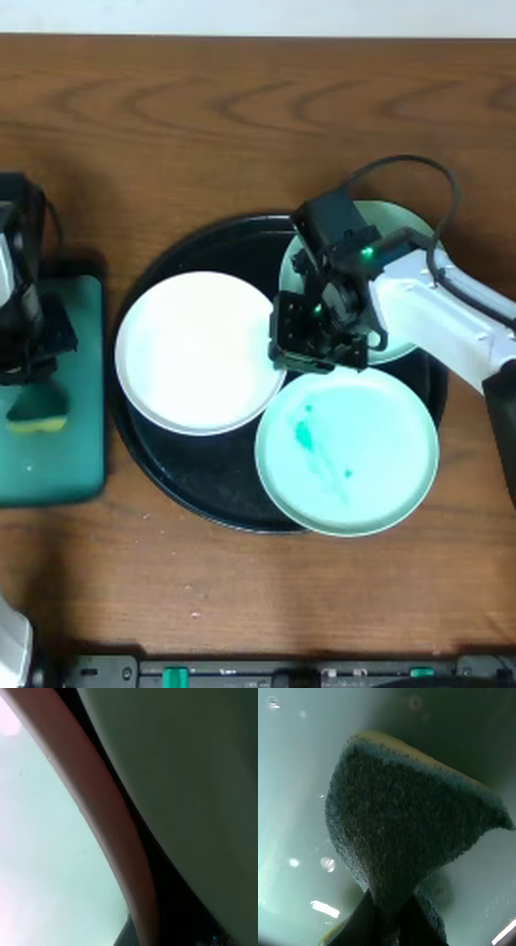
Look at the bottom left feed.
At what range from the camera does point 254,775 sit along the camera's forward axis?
0.251 ft

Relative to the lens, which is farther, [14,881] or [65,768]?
[14,881]

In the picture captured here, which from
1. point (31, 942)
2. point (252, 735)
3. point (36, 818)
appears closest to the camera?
point (252, 735)

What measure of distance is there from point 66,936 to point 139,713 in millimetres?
78

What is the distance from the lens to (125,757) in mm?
86

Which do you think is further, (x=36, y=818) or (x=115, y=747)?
(x=36, y=818)

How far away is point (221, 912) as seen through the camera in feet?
0.31

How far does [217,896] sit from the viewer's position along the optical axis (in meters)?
0.09

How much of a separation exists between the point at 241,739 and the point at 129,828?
1.22 inches

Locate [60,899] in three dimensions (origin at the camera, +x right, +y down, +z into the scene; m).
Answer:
(-0.021, 0.025, 0.118)

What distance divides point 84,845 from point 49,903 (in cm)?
3.1

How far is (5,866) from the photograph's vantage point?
0.12 metres

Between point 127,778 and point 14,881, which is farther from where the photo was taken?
point 14,881

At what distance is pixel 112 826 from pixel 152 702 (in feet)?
0.09

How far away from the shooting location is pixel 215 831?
0.280ft

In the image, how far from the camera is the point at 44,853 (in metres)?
0.11

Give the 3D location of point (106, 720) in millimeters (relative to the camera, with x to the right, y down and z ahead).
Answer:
(-5, -21, 84)

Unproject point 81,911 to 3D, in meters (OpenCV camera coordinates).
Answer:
(-0.014, 0.028, 0.115)

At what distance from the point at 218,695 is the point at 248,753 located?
0.01m

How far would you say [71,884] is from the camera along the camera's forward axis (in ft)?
0.37

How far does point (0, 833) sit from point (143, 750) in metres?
0.06

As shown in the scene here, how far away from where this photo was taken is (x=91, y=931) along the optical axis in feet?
0.38

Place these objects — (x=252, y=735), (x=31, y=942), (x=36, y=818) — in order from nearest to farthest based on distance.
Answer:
(x=252, y=735) < (x=36, y=818) < (x=31, y=942)
